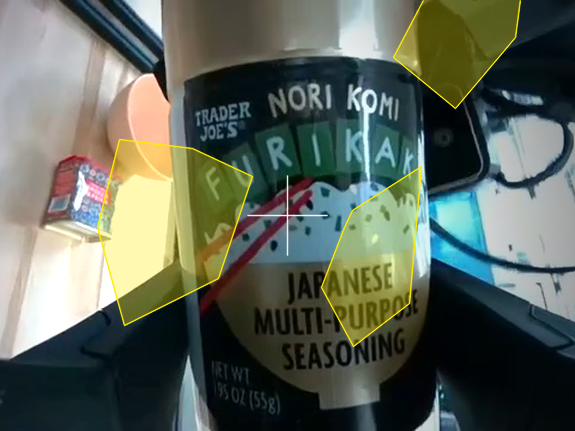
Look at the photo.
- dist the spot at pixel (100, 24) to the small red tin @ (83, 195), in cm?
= 26.9
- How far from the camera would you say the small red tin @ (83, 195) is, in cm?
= 42.0
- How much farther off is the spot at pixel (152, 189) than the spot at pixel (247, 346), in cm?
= 52.0
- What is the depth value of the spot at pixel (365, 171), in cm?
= 7.4
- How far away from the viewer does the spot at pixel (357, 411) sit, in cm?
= 7.6
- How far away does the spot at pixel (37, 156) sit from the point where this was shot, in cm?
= 42.4
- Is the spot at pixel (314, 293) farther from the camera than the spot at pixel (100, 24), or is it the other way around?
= spot at pixel (100, 24)
